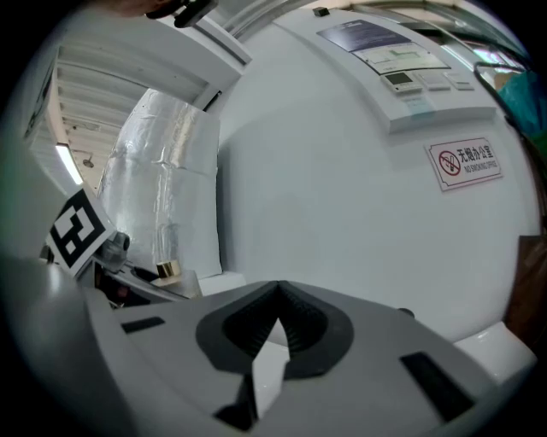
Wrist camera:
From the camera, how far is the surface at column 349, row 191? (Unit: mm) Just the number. 275
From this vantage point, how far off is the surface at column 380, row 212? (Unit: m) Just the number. 0.23
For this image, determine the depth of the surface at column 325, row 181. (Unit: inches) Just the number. 12
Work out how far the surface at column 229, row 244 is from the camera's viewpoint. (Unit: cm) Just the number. 48
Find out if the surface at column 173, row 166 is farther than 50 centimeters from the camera nope
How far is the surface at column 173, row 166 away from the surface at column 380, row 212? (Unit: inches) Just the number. 22
